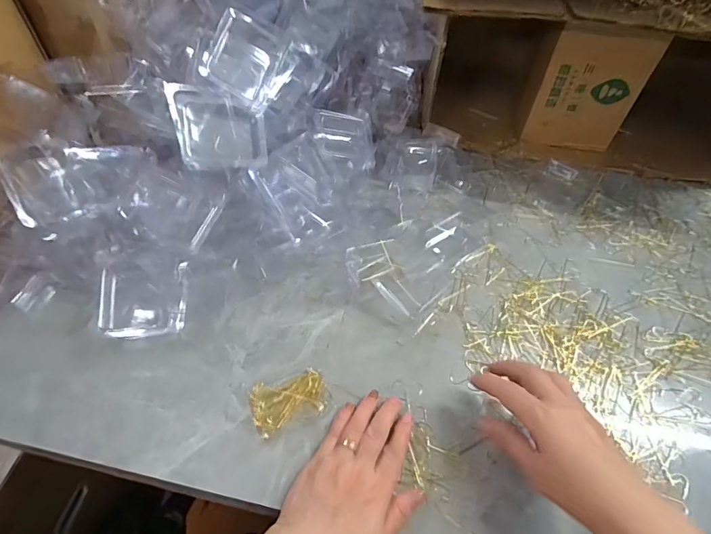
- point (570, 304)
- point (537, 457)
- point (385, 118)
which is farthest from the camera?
point (385, 118)

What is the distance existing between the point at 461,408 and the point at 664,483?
0.631 ft

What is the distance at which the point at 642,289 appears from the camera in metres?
0.53

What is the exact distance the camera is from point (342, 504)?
1.064 ft

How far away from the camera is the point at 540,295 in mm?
511

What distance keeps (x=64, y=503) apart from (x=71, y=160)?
703 millimetres

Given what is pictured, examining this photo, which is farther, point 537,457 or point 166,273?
point 166,273

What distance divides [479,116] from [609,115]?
210 millimetres

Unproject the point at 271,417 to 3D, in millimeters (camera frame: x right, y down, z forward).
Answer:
(-79, 141, 386)

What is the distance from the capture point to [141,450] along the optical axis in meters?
0.37

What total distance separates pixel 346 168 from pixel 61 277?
1.173 ft

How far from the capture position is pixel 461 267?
0.53 m

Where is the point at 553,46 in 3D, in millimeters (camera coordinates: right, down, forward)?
(292, -325, 609)

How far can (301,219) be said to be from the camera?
0.53m

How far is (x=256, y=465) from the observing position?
0.37 m

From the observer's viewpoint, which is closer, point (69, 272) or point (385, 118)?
point (69, 272)

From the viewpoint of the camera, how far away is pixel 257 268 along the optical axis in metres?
0.50

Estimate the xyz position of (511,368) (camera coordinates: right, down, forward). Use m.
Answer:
(0.140, 0.091, 0.371)

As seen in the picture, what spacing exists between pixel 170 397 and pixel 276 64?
421mm

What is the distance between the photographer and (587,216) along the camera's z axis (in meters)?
0.61

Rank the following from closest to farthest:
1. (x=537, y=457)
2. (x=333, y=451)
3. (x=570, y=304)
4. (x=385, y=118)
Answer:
1. (x=537, y=457)
2. (x=333, y=451)
3. (x=570, y=304)
4. (x=385, y=118)

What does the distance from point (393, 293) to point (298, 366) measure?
142 mm

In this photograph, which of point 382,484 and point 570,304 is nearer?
point 382,484
